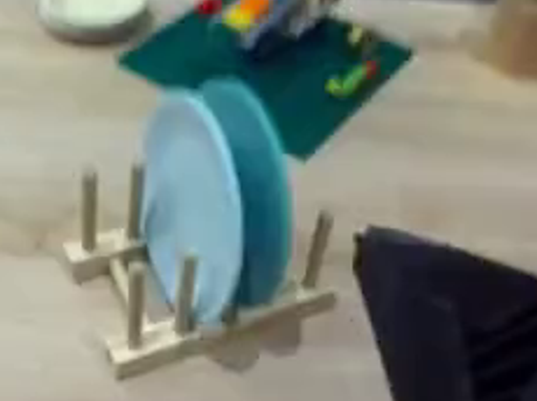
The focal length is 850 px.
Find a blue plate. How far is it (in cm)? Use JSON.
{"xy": [232, 99], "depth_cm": 40.8}
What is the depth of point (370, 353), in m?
0.445
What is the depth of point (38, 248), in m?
0.488
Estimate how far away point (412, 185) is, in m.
0.540
